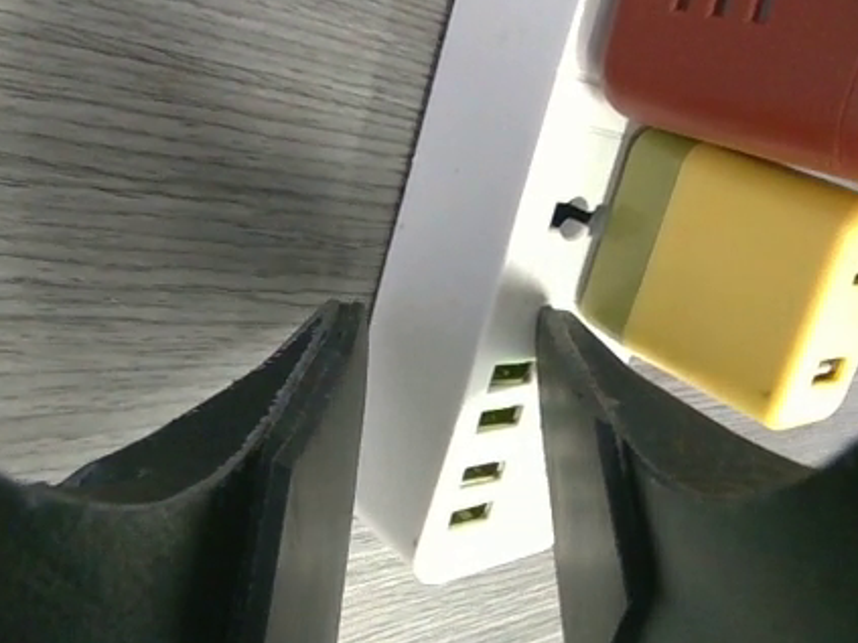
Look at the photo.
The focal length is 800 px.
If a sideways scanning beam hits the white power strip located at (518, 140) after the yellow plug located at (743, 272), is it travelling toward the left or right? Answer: left
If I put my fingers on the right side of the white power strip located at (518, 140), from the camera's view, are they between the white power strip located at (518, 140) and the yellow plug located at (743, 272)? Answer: yes
